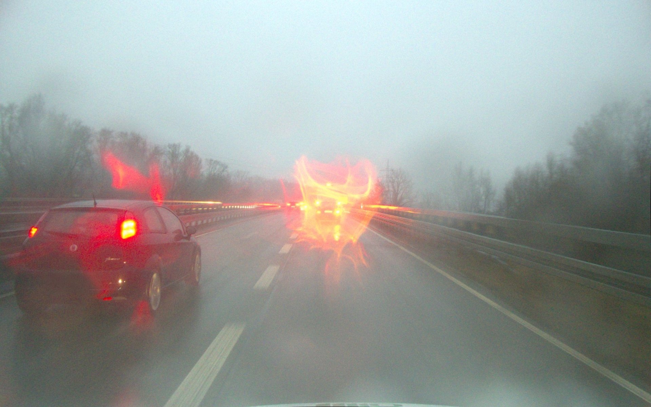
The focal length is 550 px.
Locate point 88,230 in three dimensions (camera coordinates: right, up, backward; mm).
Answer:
(-2554, -304, -5768)

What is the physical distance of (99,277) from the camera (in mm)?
5616

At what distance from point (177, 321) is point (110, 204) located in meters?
1.67

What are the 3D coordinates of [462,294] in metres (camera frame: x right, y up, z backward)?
(2.29, -1.56, -9.51)

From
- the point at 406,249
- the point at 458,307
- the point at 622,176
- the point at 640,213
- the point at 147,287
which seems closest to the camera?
the point at 147,287

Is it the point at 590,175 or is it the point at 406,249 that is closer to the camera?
the point at 590,175

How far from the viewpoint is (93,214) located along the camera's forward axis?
232 inches

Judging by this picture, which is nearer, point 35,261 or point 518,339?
point 35,261

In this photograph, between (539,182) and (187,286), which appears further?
(539,182)

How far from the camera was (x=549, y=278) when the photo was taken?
967 centimetres

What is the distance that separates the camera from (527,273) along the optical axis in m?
10.5

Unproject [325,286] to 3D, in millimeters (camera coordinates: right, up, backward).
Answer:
(-100, -1480, -9819)

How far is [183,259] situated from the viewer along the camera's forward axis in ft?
27.6

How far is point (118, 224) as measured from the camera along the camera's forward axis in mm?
5878

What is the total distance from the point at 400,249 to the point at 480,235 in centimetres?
419

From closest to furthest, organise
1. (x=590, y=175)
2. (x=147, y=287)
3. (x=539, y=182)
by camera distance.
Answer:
(x=147, y=287), (x=590, y=175), (x=539, y=182)

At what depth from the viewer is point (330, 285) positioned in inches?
386

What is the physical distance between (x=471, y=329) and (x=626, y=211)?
24.7ft

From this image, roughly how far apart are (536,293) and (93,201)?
6963 mm

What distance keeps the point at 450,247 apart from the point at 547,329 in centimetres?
970

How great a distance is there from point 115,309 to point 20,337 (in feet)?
2.95

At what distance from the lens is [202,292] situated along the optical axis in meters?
8.98

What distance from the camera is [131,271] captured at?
581 cm
